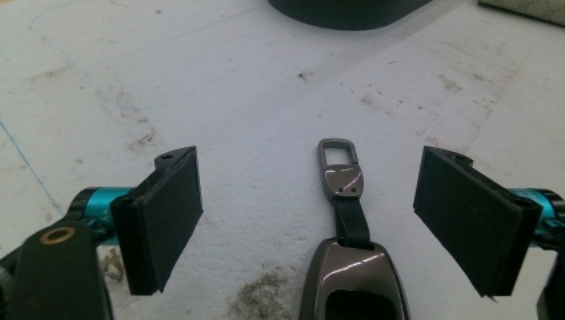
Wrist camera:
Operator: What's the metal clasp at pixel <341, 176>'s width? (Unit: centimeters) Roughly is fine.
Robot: 2 centimeters.
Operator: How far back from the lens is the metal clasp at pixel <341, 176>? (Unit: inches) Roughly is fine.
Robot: 6 inches.
